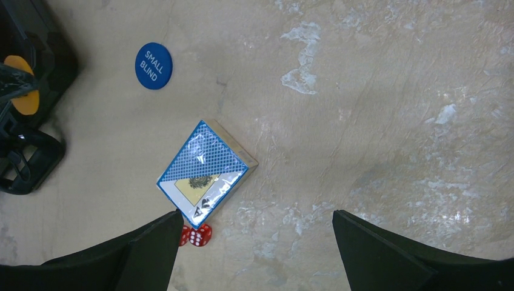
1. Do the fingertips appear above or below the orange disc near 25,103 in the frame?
In the frame, the fingertips are below the orange disc near 25,103.
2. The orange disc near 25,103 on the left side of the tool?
yes
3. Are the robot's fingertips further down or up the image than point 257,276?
In the image, the robot's fingertips appear further up.
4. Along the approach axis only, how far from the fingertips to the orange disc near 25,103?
Roughly 104 millimetres.
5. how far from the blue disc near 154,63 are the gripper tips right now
The blue disc near 154,63 is 214 millimetres away.
